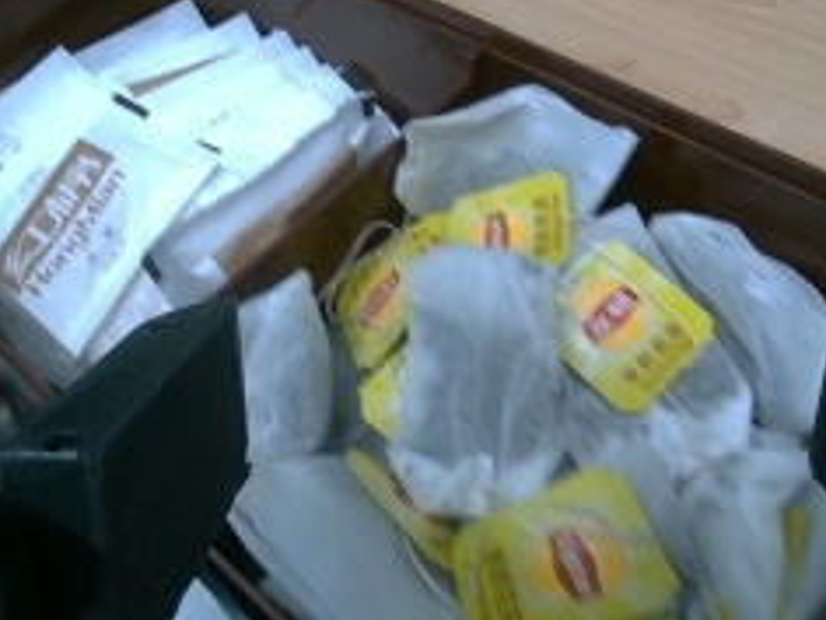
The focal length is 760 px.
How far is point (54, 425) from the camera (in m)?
0.066
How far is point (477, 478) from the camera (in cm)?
13.7
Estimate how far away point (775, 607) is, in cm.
12.7
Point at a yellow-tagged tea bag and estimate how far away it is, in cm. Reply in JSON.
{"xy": [565, 576], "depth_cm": 11.7}
